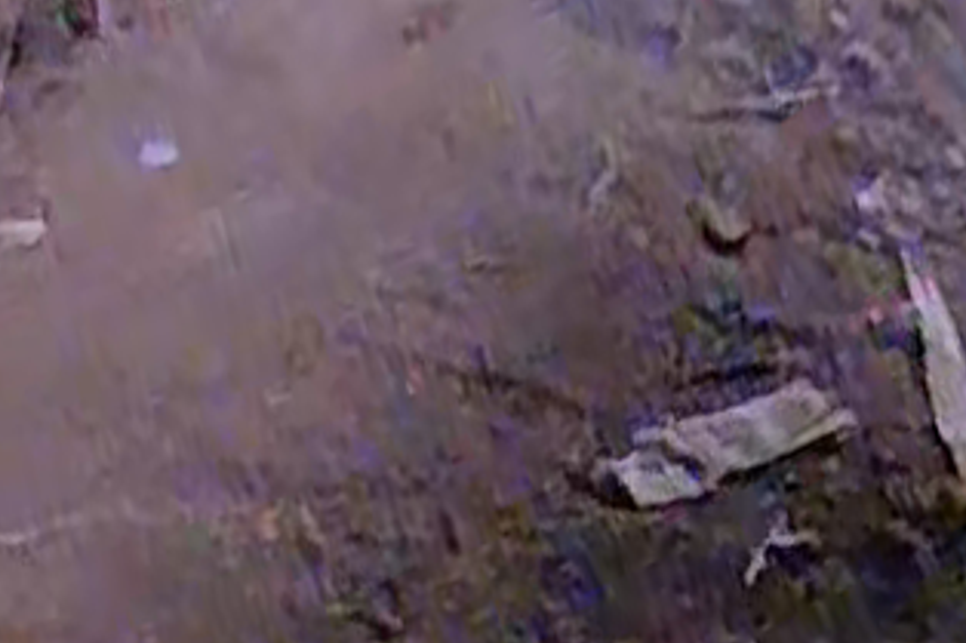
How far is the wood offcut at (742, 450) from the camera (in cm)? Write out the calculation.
Endpoints: (608, 484), (846, 406)
Physical span ≈ 12.4 cm
Apparent span = √((846 - 608)² + (484 - 406)²) = 250 px
Focal length ≈ 2030 px
Depth = focal length · physical span / apparent span = 2030 · 12.4 / 250 = 100.7 cm
